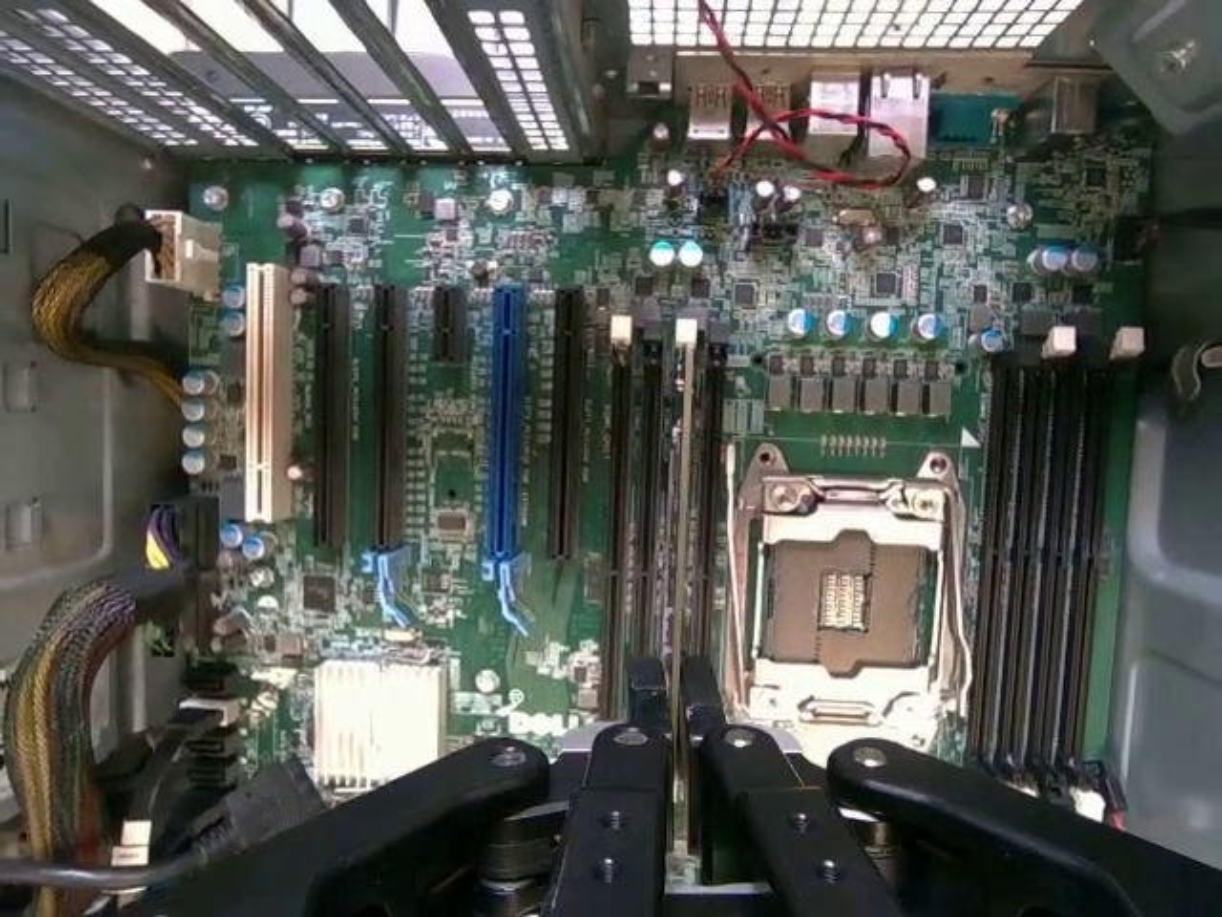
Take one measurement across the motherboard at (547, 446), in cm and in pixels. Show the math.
True size: about 31.8 cm
Opposite edges: (184, 455), (1131, 434)
Size in the image = sqrt((1131 - 184)^2 + (455 - 434)^2) = 947 px
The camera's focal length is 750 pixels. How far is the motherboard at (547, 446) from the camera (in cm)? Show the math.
Depth = focal length * true size / size in the image = 750 * 31.8 / 947 = 25.2 cm
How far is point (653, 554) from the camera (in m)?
0.256
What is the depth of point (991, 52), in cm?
20.7
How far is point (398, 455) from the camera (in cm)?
25.9
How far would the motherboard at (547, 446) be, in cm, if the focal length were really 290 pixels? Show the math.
Depth = focal length * true size / size in the image = 290 * 31.8 / 947 = 9.7 cm
